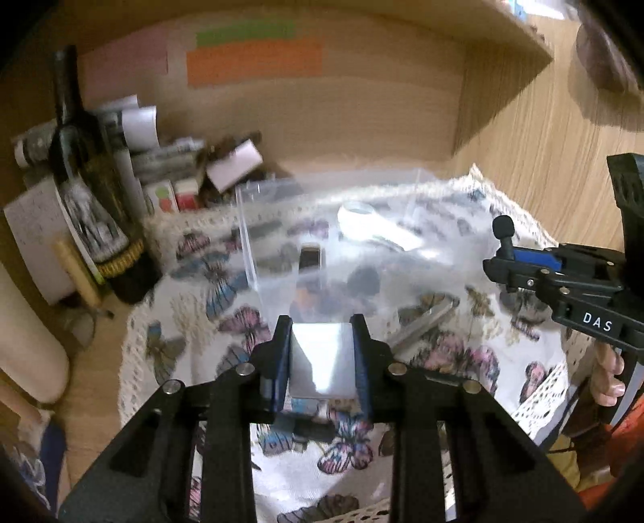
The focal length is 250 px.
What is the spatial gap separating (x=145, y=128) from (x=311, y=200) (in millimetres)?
240

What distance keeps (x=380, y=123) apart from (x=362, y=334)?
406 mm

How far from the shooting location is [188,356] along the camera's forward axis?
0.173 meters

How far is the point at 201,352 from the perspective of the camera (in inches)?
6.97

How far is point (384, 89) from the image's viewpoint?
0.344m

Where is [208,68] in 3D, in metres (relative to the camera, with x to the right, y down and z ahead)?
(-0.159, -0.267, 0.239)

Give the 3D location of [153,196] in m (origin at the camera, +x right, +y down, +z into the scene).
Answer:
(-0.194, -0.073, 0.229)

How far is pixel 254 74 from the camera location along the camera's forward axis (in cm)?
27.1

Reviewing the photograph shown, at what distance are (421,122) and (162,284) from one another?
504 millimetres

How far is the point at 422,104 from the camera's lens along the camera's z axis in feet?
1.244

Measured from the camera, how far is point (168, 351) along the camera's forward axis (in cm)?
17.4

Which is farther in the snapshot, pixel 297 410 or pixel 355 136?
pixel 355 136

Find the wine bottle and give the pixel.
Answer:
[86, 193]

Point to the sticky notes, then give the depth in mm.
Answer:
(253, 60), 256 mm

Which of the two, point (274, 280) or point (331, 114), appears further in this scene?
point (331, 114)

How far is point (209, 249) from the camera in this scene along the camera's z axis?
269 mm

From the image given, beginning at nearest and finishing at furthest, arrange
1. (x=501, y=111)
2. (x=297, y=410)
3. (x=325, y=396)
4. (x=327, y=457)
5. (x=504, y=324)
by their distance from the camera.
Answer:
(x=325, y=396)
(x=327, y=457)
(x=297, y=410)
(x=504, y=324)
(x=501, y=111)

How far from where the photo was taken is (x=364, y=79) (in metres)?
0.323

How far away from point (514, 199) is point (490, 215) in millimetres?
60
